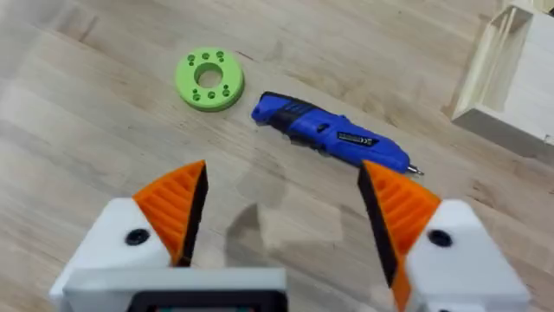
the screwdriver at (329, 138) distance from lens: 385 millimetres
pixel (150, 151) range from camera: 409 millimetres
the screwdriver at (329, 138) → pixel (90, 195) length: 303 millimetres
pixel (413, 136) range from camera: 435 millimetres
